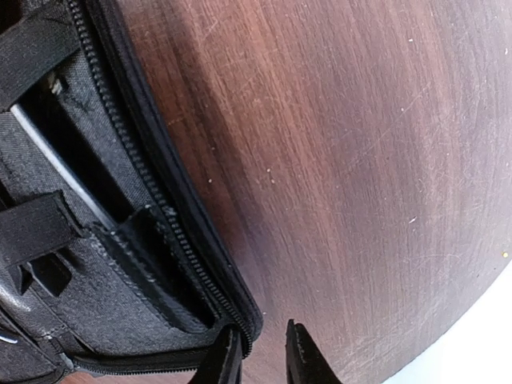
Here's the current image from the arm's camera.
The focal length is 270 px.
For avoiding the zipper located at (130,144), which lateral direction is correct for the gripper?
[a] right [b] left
[a] right
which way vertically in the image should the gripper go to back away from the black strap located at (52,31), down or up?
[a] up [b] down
[b] down
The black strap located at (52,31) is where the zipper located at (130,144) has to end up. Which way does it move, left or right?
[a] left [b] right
[a] left
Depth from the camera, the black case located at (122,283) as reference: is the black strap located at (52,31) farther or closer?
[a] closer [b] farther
[a] closer
